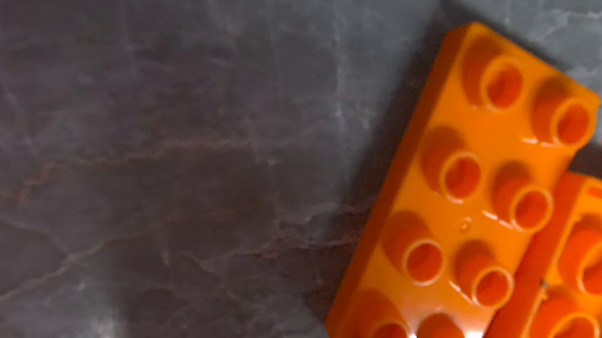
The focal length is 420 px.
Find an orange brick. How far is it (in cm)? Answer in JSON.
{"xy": [503, 119], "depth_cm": 7.9}
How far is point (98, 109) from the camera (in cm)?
7.4
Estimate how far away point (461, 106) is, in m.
0.077
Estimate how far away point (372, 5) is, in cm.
7.8
